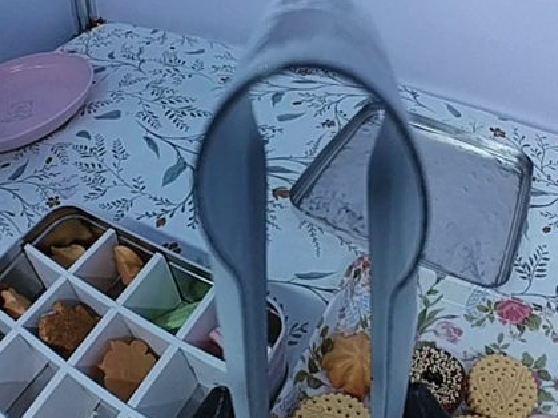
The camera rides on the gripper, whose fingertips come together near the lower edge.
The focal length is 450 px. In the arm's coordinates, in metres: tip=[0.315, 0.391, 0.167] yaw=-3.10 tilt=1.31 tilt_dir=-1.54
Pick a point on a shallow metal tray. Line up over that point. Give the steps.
Shallow metal tray: at (480, 176)
Where the gripper would land: below the picture
Error right in the picture ~ 0.162 m
Error up in the picture ~ 0.266 m
Picture right, in the arm's axes = (cos(yaw), sin(yaw)) = (cos(-3.10), sin(-3.10)) = (-0.999, -0.042)
Picture up, in the arm's axes = (-sin(yaw), cos(yaw)) = (0.042, -0.999)
Move = error right * picture right + error up * picture up = 0.162 * (-0.999, -0.042) + 0.266 * (0.042, -0.999) = (-0.151, -0.273) m
Goal = tip + move = (0.315, 0.391) + (-0.151, -0.273) = (0.164, 0.118) m
Length of the move = sqrt((-0.151)**2 + (-0.273)**2) = 0.312 m
Lined up before moving (within 0.02 m)? 0.312 >= 0.02, so no
